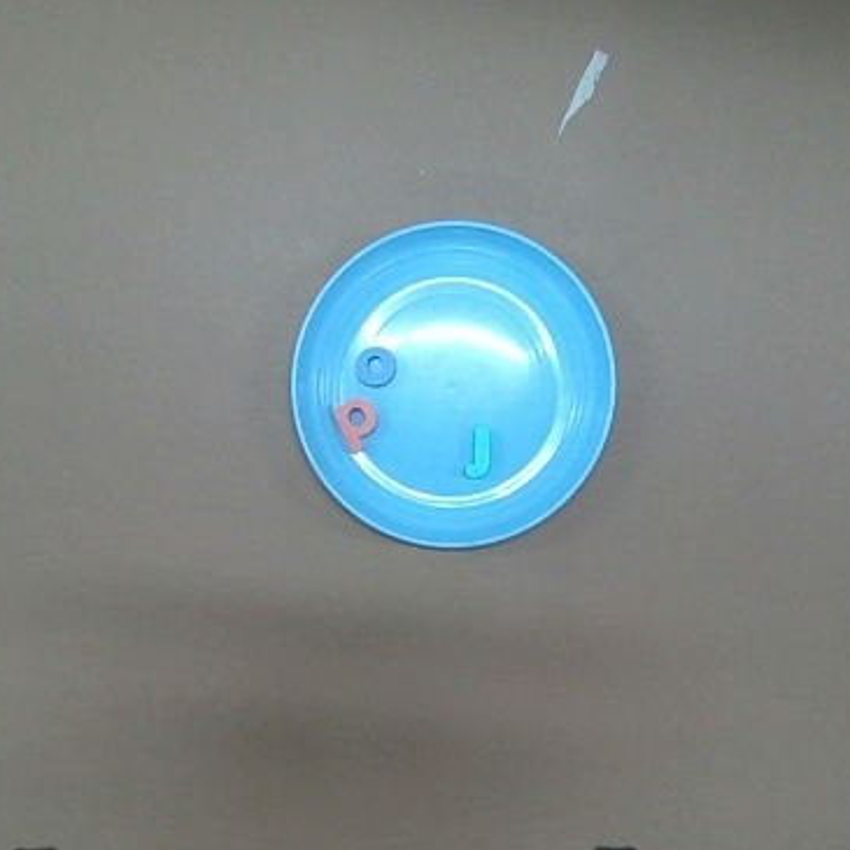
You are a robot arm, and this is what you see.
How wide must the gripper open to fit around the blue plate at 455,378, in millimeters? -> 196 mm
